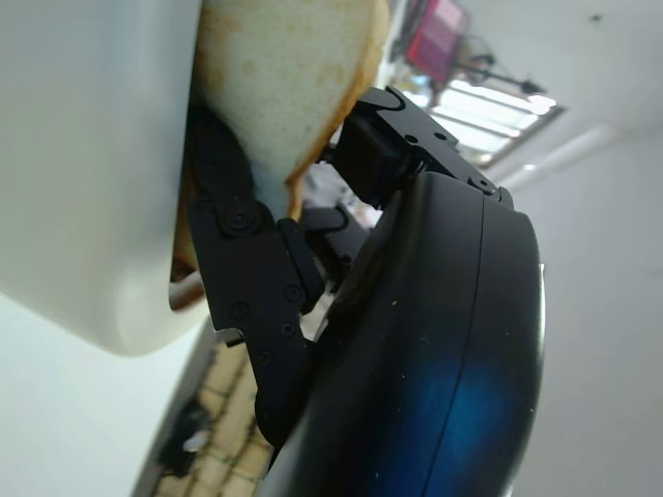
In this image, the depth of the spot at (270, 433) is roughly 6.4 cm.
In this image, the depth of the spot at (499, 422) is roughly 5.2 cm.
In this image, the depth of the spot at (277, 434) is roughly 6.4 cm.
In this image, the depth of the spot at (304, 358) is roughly 7.0 cm.
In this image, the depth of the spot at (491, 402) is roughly 5.3 cm.
